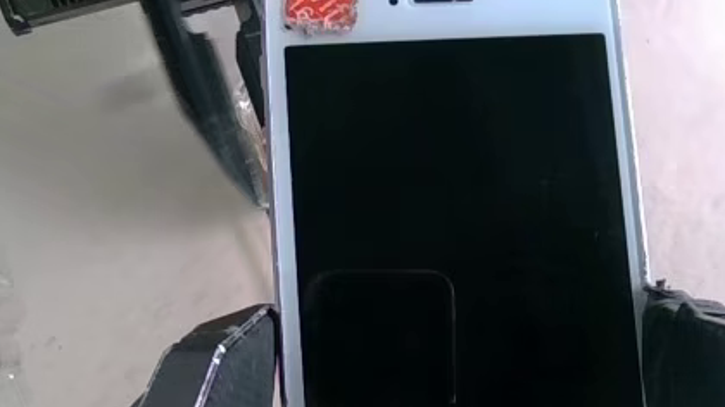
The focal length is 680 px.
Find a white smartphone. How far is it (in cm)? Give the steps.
Location: (463, 323)
Edges: (280, 328), (643, 305)
Size in pixels = sqrt((643 - 280)**2 + (328 - 305)**2) = 364 px
True size ~ 5.3 cm
Depth = focal length * true size / size in pixels = 680 * 5.3 / 364 = 9.9 cm
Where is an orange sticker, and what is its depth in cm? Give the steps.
Location: (316, 2)
Edges: (283, 4), (358, 4)
Size in pixels = 358 - 283 = 75 px
True size ~ 1.2 cm
Depth = focal length * true size / size in pixels = 680 * 1.2 / 75 = 10.9 cm
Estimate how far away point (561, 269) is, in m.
0.101
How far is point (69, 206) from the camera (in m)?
0.220
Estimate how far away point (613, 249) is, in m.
0.102
